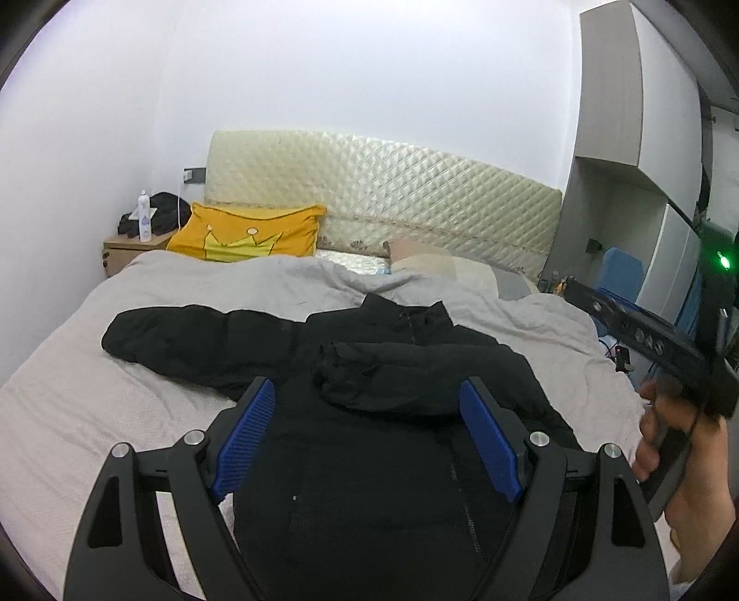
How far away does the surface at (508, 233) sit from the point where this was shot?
That's 117.9cm.
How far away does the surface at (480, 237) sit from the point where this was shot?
That's 119.2cm.
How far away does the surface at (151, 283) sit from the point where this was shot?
That's 64.6cm.
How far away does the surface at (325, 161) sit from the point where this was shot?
That's 106.6cm.
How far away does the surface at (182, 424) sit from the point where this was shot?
That's 34.6cm.
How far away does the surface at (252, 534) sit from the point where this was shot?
That's 19.6cm.
